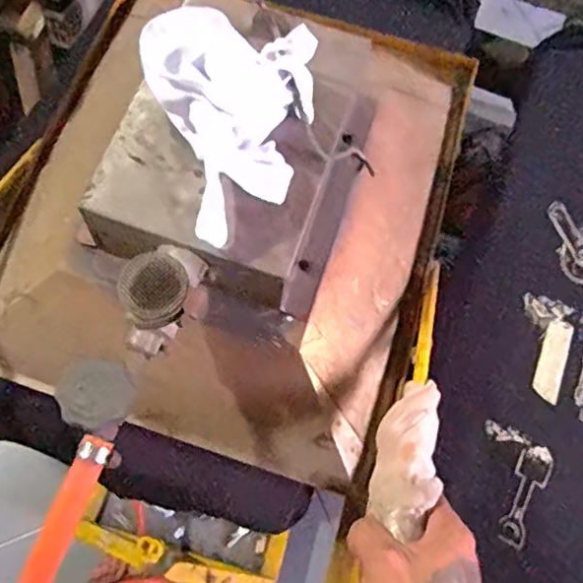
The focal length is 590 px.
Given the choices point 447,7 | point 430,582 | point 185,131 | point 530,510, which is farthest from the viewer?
point 447,7

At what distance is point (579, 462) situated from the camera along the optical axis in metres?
0.549

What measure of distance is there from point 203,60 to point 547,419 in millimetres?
434

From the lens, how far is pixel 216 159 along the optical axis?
386mm

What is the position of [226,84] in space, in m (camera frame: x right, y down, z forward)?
(-0.041, -0.131, 0.371)

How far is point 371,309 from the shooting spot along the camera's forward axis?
49.4 centimetres

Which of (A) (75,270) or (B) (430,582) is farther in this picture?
(A) (75,270)

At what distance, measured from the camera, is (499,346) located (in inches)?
22.66

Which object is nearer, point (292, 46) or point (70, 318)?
point (292, 46)

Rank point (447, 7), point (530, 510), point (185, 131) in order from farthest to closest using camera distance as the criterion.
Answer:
point (447, 7) > point (530, 510) > point (185, 131)

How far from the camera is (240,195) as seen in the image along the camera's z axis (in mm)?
391

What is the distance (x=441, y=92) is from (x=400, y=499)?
14.93 inches

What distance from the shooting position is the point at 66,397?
47.8 centimetres

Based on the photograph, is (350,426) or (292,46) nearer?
(292,46)

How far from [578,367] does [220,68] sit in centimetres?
43.2

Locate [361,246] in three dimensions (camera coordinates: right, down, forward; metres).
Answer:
(0.058, -0.037, 0.494)

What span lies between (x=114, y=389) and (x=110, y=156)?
0.192 meters

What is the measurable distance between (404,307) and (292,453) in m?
0.157

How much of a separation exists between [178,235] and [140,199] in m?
0.038

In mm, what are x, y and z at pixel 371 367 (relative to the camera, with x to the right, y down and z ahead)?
(65, 62, 491)

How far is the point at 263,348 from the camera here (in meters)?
0.452

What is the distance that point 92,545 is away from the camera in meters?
1.154

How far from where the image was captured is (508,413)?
21.97 inches
